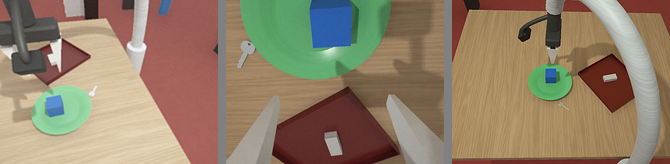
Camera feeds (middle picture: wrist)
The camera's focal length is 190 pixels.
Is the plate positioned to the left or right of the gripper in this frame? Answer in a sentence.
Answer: For alignment with the plate, the direction of travel is left.
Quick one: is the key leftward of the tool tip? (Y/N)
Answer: Y.
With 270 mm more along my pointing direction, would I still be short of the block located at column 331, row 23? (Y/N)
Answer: N.
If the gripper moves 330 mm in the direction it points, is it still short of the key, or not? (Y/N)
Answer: N.
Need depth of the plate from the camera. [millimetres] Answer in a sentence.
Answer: From the lens, the plate is about 268 mm away.
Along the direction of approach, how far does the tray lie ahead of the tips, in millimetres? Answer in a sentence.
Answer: The approach-axis offset between the TCP and the tray is 153 mm.
